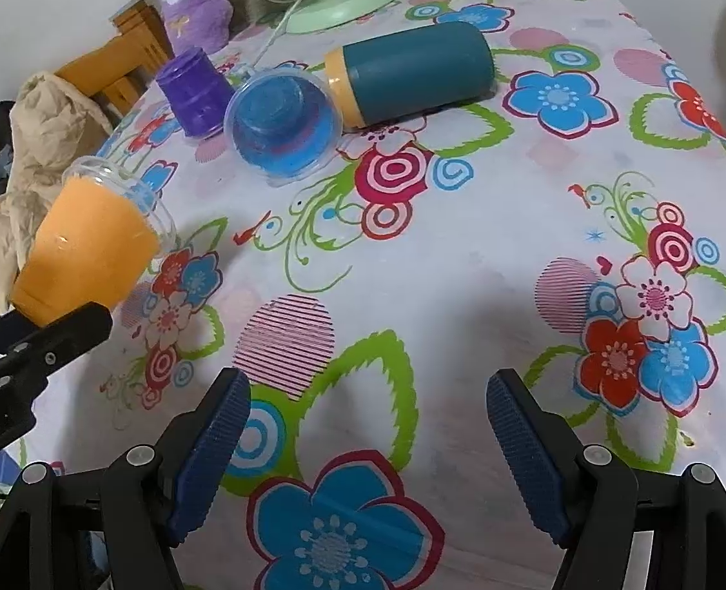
- Where along the depth axis is the point at (538, 537), counting from the camera? I need it in mm.
- 120 millimeters
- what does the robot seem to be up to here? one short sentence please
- it looks like it's picking up or sorting cups on a table.
- does the teal tumbler located at (410, 73) exceed 500 millimeters in distance from the camera
(yes/no)
- no
- In terms of distance from the camera, does the point at (458, 64) exceed the point at (436, 571)? (yes/no)
- yes
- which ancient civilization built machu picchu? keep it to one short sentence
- the inca built machu picchu.
- Determine whether the blue cup located at (284, 127) is located at a distance greater than 200 millimeters from the camera. (yes/no)
- yes
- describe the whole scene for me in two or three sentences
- a table is covered with a white cloth printed with bright flowers, swirls and circles in blue, red, pink and green. several colourful cups and containers are grouped toward the far left side, including purple, blue, teal and orange ones. black gripper fingers reach in from the bottom, and there's some wooden furniture with beige fabric at the upper left.
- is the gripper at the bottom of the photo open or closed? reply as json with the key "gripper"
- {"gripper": "open"}
